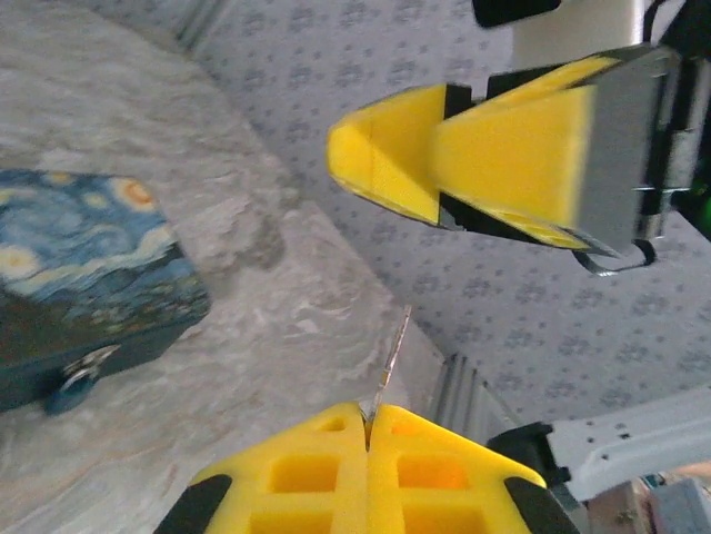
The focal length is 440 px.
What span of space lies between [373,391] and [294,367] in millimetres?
122

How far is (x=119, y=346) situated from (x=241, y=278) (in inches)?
8.64

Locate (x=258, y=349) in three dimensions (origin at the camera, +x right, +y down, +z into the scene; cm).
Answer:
(-10.3, 8.3, 43.8)

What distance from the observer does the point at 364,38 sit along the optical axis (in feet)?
2.216

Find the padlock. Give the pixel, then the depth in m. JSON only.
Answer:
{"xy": [73, 392], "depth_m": 0.270}

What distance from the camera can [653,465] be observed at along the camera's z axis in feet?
1.278

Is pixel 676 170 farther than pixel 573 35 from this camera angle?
No

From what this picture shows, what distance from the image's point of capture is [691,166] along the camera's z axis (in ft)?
0.482

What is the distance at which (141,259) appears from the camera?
303 mm

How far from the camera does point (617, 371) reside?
2.329ft

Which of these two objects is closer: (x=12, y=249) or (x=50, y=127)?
(x=12, y=249)

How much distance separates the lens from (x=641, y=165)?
0.411ft

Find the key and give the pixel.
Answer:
[391,352]

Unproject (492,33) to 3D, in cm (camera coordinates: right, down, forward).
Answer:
(18.9, -33.4, 61.9)

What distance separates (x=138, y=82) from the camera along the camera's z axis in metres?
0.555

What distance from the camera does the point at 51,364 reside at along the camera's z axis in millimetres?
230

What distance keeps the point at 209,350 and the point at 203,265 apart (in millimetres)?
100

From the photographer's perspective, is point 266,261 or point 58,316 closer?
point 58,316

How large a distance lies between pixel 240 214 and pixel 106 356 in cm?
30.9
